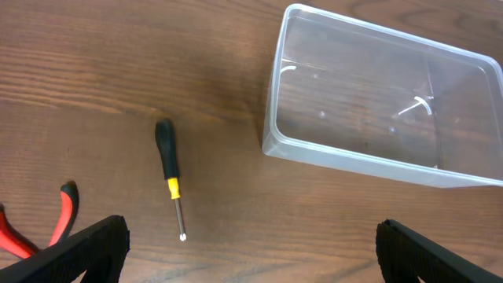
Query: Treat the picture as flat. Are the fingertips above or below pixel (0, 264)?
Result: above
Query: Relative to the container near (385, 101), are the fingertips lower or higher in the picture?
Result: lower
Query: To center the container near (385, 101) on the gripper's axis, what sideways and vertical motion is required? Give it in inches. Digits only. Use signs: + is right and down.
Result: (8.6, 2.0)
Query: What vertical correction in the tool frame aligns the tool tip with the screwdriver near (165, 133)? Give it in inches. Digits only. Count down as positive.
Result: 2.4
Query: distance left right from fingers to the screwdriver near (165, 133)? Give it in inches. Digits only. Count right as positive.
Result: -4.3
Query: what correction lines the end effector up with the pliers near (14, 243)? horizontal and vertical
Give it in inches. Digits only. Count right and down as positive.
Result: (-9.7, 5.4)
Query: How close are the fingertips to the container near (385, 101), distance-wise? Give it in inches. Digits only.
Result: 15.8
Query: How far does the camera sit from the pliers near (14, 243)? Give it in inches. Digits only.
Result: 10.3
